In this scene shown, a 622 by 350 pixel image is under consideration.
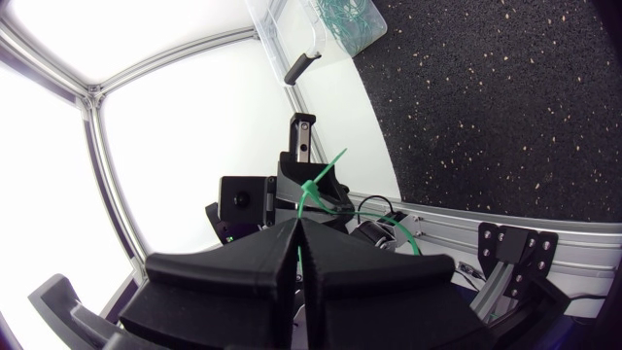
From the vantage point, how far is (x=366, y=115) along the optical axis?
509 millimetres

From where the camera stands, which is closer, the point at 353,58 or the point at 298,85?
the point at 353,58

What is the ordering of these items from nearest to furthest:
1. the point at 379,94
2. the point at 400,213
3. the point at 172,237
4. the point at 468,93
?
the point at 468,93 < the point at 379,94 < the point at 400,213 < the point at 172,237

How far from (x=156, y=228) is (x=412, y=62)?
0.873 m

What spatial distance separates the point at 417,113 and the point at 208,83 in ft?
2.226

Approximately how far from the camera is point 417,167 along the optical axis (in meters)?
0.408

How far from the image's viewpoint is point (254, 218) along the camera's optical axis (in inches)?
8.05

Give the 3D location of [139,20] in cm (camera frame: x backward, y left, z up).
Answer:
(-39.6, 46.0, 40.6)

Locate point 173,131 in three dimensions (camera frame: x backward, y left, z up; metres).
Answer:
(-0.667, 0.443, 0.112)

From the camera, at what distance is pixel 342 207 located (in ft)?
0.379

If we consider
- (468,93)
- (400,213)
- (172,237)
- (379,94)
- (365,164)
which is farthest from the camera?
(172,237)

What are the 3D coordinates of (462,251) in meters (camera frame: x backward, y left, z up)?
(-0.356, -0.345, -0.188)

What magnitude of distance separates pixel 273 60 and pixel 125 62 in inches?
23.50

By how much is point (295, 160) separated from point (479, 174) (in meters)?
0.305

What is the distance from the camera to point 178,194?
2.208 ft

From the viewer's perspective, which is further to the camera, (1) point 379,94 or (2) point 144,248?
(2) point 144,248

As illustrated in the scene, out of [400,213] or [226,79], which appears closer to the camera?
[400,213]

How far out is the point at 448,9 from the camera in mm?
204

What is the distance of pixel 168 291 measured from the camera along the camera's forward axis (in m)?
0.035

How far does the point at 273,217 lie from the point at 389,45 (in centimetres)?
35.6

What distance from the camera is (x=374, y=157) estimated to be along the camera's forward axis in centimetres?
54.5

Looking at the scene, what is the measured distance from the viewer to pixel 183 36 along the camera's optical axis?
0.595m

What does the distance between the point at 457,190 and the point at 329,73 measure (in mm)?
437
